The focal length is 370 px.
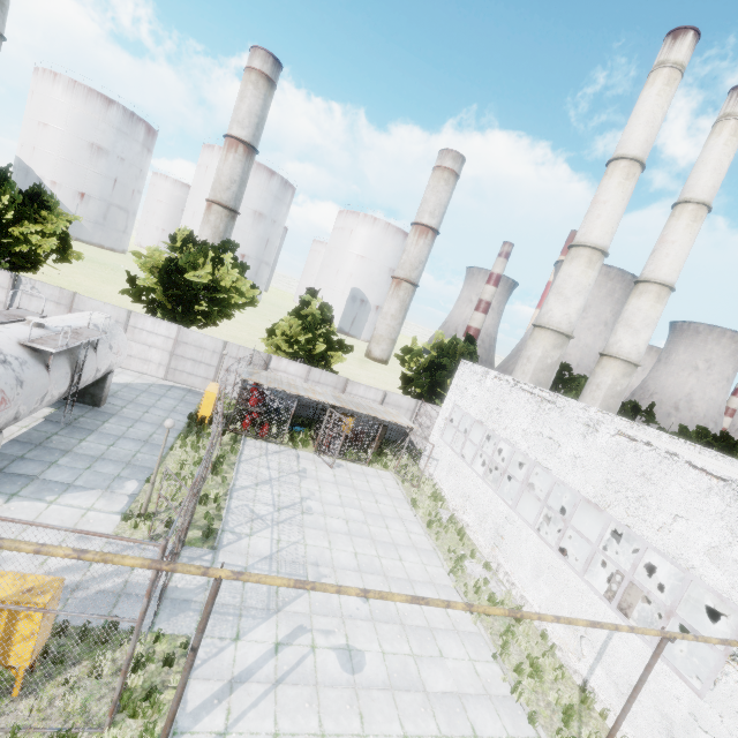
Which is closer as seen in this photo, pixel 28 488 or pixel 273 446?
pixel 28 488

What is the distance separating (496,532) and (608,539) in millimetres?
5460

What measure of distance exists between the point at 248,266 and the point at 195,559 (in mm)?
24898

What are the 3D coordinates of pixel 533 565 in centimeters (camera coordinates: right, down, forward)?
(653, 781, 1466)

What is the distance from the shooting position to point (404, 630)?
11391 millimetres

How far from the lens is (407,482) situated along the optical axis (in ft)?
73.2

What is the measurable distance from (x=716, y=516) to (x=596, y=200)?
2365 cm

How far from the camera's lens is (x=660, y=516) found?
36.4ft

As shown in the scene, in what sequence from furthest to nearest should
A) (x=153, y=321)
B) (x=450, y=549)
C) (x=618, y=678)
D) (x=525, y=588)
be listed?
(x=153, y=321), (x=450, y=549), (x=525, y=588), (x=618, y=678)

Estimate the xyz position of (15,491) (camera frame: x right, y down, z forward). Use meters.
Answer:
(-10.66, 3.71, 11.13)

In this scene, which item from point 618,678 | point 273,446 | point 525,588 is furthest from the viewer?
point 273,446

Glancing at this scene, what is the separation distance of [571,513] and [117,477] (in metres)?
16.8

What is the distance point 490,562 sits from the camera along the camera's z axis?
616 inches

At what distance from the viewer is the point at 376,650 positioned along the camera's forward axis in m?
10.3

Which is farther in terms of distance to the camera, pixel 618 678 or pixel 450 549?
pixel 450 549

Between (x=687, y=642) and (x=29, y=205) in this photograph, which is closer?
(x=687, y=642)

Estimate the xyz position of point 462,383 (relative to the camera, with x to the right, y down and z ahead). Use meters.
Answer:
(5.99, 0.92, 23.53)

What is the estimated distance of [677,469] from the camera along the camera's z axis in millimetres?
11039

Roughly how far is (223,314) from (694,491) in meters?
28.8

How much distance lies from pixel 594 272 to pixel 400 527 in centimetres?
2213

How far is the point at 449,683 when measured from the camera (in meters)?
10.1

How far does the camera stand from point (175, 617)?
9188 millimetres

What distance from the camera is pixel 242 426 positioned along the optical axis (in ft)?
67.5
